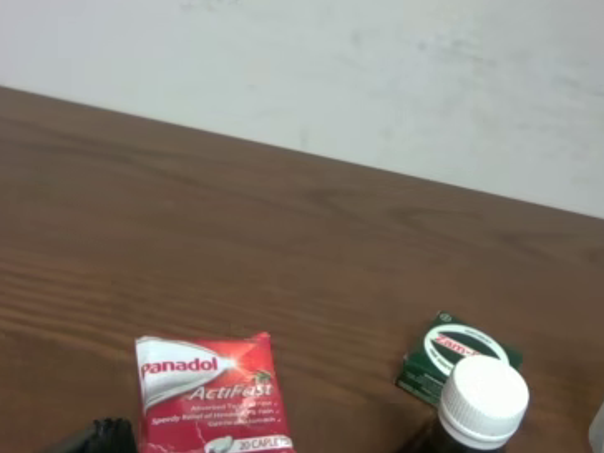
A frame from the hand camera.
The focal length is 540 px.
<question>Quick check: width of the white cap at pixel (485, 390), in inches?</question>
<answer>About 1.1 inches.</answer>
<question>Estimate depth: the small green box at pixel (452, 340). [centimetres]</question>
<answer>About 34.8 centimetres.</answer>
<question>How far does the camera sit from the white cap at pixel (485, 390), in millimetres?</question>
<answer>About 195 millimetres.</answer>
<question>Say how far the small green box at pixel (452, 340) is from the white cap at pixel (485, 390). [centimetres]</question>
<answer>About 15.4 centimetres.</answer>
